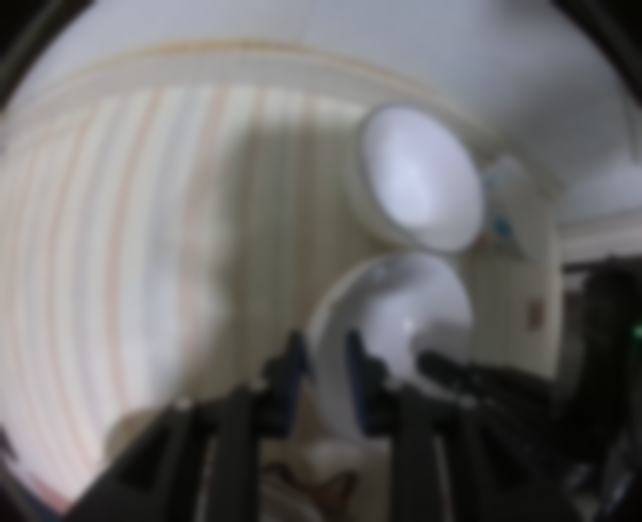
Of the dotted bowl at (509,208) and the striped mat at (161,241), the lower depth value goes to the striped mat.
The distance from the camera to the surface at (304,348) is 111 millimeters.
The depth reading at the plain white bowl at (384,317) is 155 millimeters.
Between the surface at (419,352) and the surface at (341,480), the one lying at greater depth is the surface at (341,480).
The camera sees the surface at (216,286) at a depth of 154 millimeters.
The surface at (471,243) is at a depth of 145 millimeters.
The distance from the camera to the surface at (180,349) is 143 millimeters.
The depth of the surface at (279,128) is 173 millimeters.
